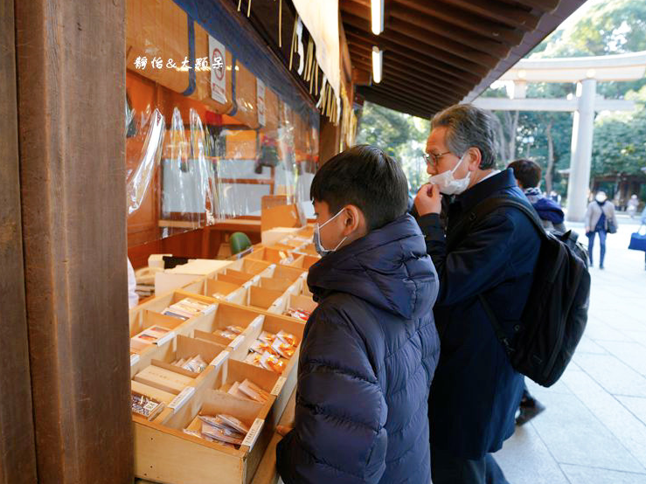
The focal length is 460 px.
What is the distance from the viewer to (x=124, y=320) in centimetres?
120

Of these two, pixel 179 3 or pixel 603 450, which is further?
pixel 603 450

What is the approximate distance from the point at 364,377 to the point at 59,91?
0.96 m

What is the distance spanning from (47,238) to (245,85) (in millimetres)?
2961

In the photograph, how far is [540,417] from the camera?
392cm

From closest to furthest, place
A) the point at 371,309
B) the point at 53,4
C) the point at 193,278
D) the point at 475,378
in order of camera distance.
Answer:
the point at 53,4
the point at 371,309
the point at 475,378
the point at 193,278

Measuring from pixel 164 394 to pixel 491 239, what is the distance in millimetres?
1439

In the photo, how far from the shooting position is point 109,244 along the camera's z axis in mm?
1104

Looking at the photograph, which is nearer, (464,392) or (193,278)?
(464,392)

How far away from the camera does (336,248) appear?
1.39 metres

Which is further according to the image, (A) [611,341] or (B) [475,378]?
(A) [611,341]

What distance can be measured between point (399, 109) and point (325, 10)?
898cm

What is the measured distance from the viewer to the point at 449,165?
2.24 m

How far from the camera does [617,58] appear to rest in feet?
61.2

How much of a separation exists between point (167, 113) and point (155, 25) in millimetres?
1002

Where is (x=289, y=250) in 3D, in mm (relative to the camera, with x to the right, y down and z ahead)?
(-328, 81, 4374)

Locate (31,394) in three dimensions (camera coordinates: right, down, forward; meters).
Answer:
(-0.68, 0.35, 1.02)

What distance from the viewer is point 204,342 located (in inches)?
77.3

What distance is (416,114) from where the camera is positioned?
37.1 ft

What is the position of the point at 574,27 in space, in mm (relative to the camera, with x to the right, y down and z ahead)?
(26172, -22421, 49576)

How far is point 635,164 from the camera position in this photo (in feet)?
98.6

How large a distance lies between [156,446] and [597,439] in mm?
3579

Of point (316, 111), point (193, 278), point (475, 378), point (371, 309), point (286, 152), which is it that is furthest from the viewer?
point (316, 111)
